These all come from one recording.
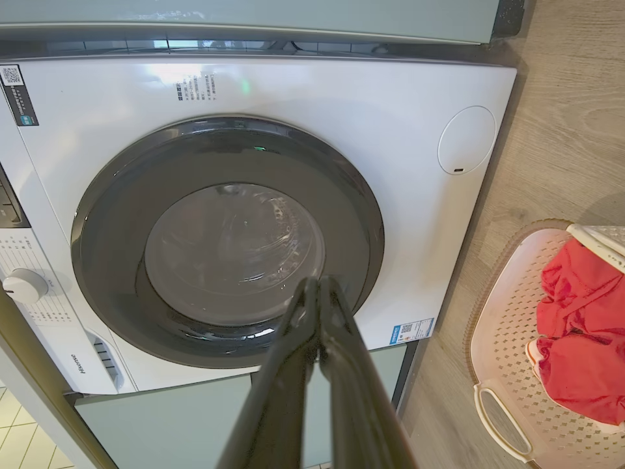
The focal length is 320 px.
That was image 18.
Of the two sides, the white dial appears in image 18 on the left.
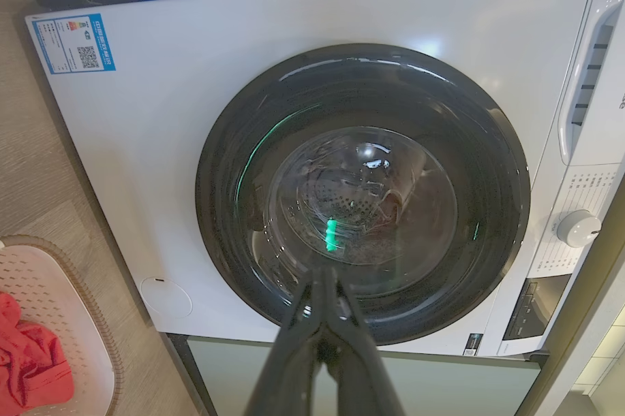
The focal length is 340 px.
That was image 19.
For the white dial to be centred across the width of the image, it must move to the left.
